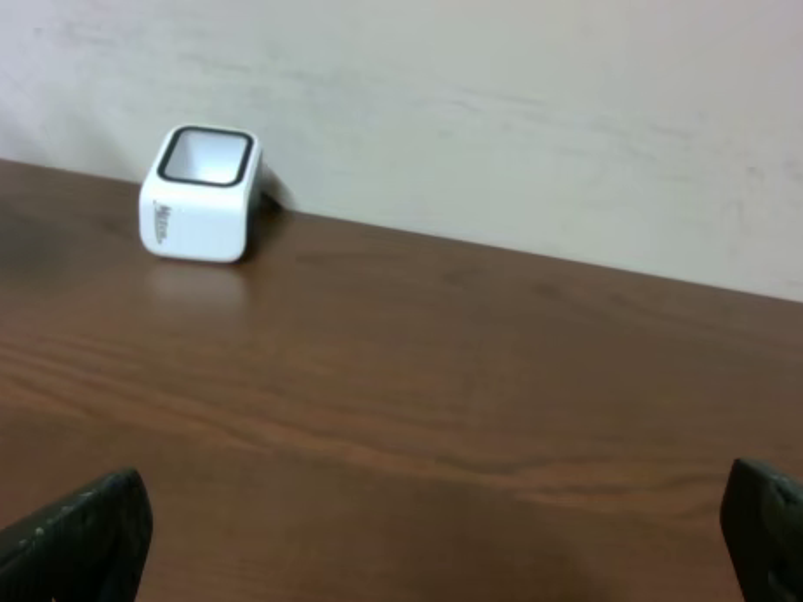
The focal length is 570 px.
How far ahead of your fingertips is the white barcode scanner, counting only the way the gripper faces?
15.1 inches

In image terms, is the white barcode scanner left of the end effector?
yes

